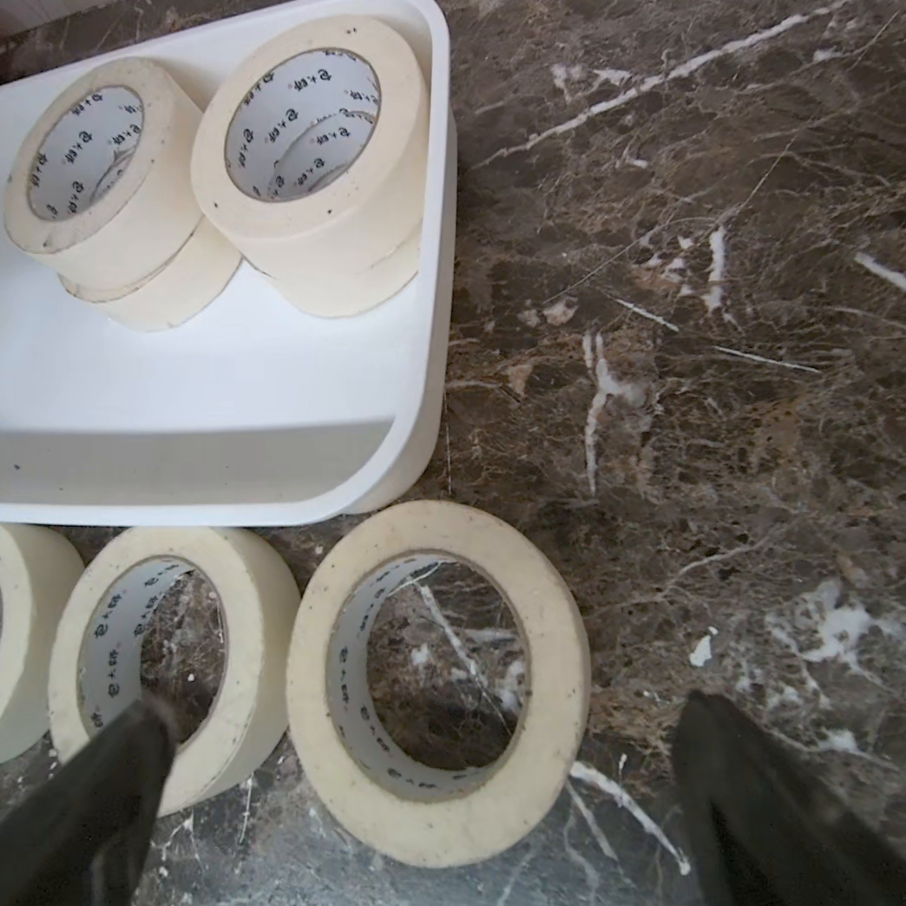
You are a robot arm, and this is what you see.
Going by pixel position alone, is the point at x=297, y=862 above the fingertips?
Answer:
No.
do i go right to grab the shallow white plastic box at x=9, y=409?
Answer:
no
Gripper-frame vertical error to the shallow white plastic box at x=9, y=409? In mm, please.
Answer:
Move 89 mm down.
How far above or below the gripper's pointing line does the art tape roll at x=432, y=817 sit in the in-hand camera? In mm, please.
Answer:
Just 124 mm down.
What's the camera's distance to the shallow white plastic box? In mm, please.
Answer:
Approximately 381 mm.
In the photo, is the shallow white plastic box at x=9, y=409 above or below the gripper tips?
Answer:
The shallow white plastic box at x=9, y=409 appears above the gripper tips in the photo.
